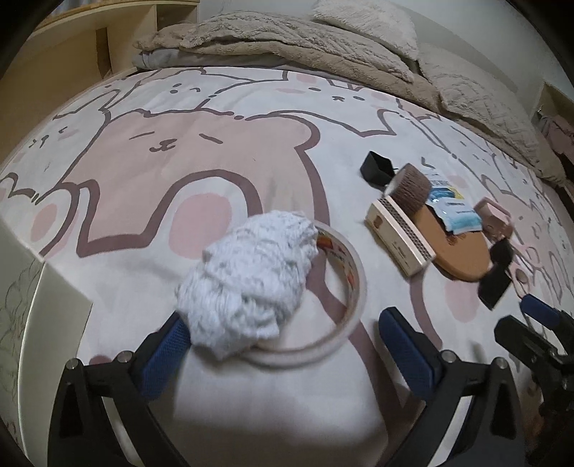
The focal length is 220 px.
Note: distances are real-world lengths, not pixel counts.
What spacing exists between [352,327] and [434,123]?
49.8cm

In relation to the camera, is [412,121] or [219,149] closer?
[219,149]

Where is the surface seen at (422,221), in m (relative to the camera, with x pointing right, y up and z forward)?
(0.110, 0.020, 0.151)

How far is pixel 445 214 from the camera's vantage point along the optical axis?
15.2 cm

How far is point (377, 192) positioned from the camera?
0.591 feet

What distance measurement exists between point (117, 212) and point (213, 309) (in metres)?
0.132

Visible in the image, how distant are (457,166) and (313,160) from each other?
0.239 meters

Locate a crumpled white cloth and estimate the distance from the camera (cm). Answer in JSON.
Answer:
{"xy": [251, 284], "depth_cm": 7.8}

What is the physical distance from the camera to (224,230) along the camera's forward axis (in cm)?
14.1

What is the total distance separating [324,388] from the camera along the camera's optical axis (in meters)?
0.089

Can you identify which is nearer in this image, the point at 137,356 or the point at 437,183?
the point at 137,356

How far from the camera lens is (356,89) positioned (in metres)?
0.382

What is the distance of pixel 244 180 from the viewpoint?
17.3cm

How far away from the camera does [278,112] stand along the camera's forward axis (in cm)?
26.0

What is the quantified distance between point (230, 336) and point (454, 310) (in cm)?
14.5

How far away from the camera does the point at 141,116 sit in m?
0.231

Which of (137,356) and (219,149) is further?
(219,149)

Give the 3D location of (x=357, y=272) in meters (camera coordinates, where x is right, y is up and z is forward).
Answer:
(0.038, -0.014, 0.111)
